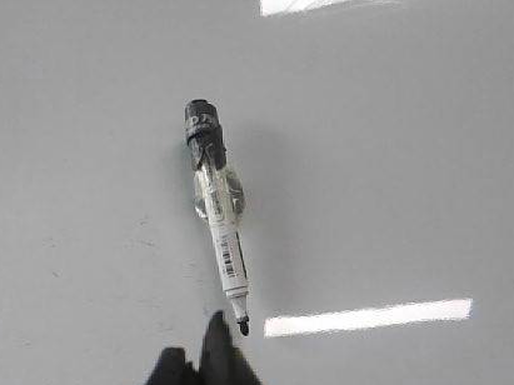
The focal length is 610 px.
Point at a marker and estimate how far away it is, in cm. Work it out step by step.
Position in the image: (218, 185)
Edges: (206, 101), (234, 312)
Size in the image = √((234 − 206)² + (312 − 101)²) = 213 px
Real size ≈ 11.8 cm
Distance from the camera = focal length × real size ÷ size in the image = 610 × 11.8 ÷ 213 = 33.8 cm
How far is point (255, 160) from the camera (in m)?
0.38
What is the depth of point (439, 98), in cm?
37.9
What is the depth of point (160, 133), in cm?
38.1
